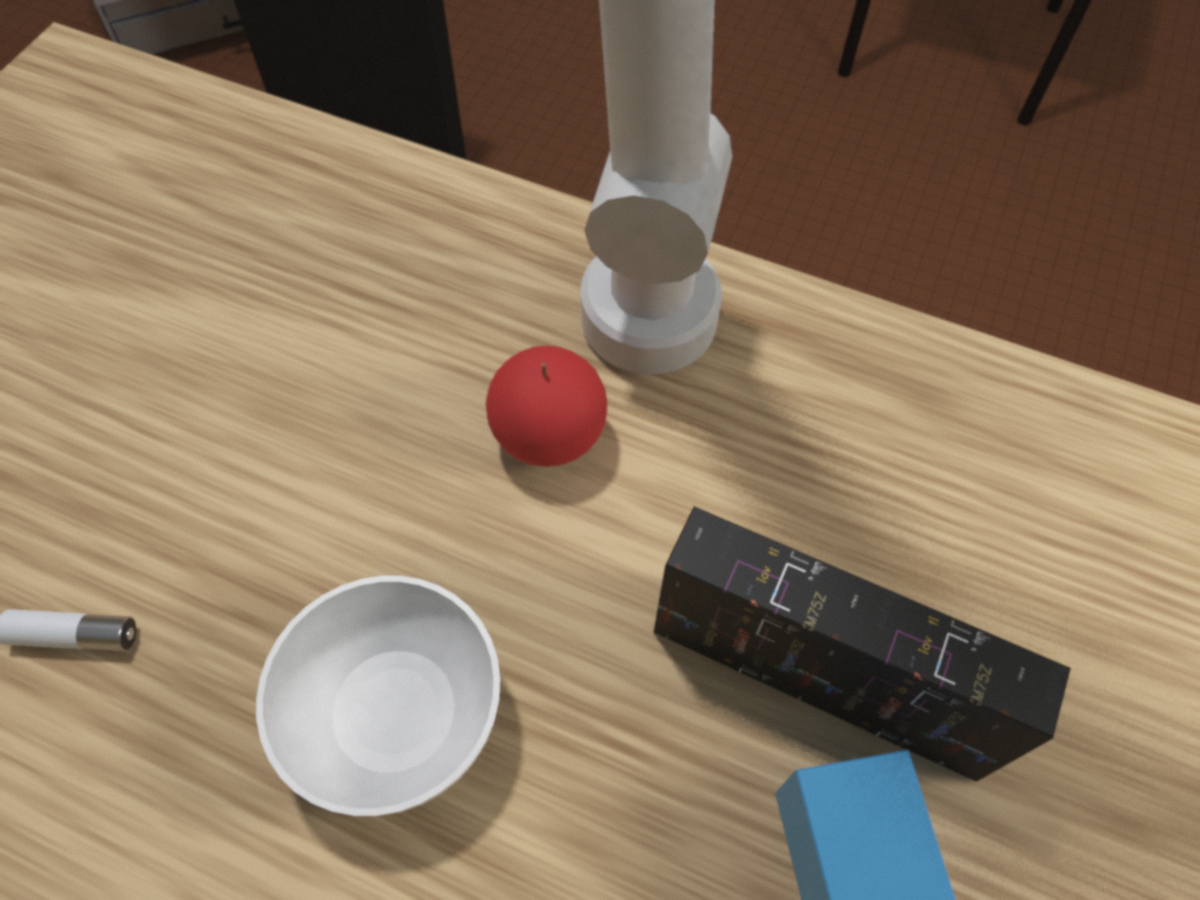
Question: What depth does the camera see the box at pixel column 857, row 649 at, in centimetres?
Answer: The box at pixel column 857, row 649 sits about 42.8cm away.

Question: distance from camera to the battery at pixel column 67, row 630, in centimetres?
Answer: 50.8cm from the camera.

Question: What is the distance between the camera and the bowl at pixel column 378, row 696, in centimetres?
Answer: 50.7cm.

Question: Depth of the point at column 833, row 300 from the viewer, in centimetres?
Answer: Approximately 64.0cm.

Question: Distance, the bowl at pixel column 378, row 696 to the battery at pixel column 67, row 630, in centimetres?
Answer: I'd say 16.4cm.

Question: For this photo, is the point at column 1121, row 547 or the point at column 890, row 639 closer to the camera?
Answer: The point at column 890, row 639 is nearer.

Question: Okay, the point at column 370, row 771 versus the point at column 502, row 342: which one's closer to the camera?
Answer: The point at column 370, row 771, I think.

